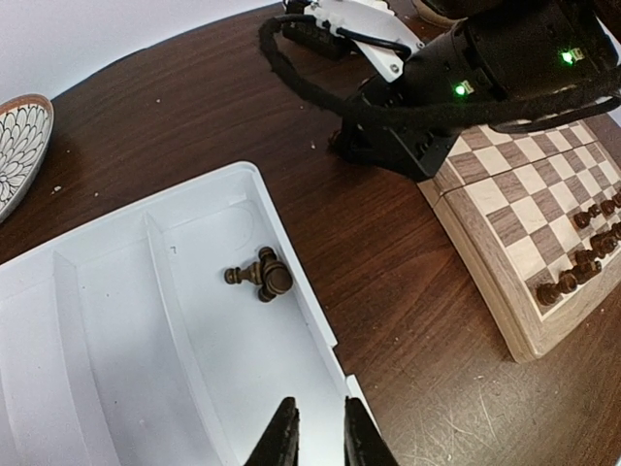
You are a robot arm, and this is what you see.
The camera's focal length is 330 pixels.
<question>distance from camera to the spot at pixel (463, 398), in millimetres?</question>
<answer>194</answer>
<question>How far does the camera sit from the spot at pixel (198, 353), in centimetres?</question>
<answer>19.3</answer>
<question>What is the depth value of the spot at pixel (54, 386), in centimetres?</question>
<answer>16.9</answer>
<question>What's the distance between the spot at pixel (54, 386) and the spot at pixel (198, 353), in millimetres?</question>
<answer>123</answer>
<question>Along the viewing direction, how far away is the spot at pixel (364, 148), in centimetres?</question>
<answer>24.4</answer>
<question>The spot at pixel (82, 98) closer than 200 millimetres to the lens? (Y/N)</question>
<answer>N</answer>
